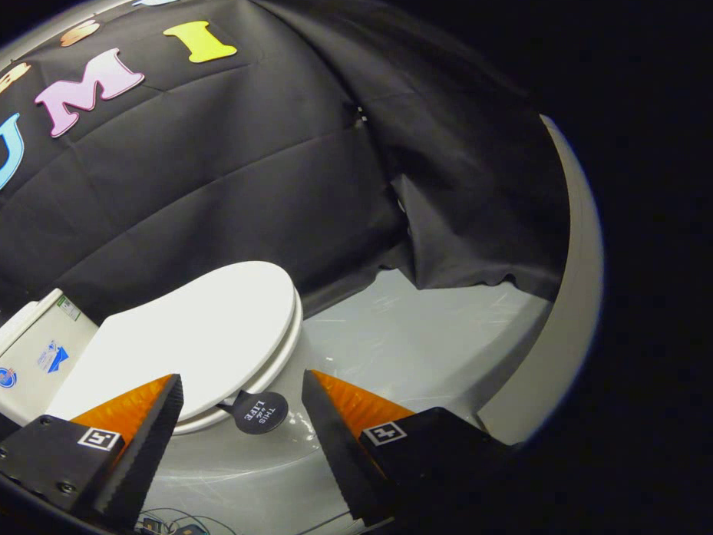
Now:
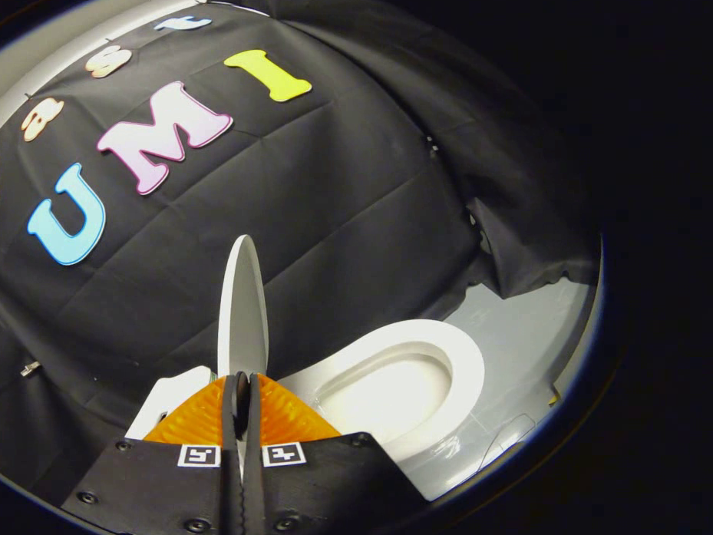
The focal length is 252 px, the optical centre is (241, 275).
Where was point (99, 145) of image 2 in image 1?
[36, 99]
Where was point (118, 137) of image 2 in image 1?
[52, 92]
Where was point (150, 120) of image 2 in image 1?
[79, 79]
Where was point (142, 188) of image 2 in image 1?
[54, 132]
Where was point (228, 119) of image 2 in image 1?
[140, 76]
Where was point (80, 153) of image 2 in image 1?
[23, 105]
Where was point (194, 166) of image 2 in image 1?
[99, 114]
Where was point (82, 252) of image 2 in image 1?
[0, 184]
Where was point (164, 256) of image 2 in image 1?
[57, 191]
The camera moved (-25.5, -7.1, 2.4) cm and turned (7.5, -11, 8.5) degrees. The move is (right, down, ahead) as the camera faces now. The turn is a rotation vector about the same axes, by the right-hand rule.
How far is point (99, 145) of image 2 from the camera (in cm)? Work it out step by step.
In image 1: (36, 99)
Lens distortion: too large to triangulate
Estimated depth ~ 60.5 cm
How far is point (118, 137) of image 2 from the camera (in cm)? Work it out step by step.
In image 1: (52, 92)
Lens distortion: too large to triangulate
Estimated depth ~ 60.0 cm
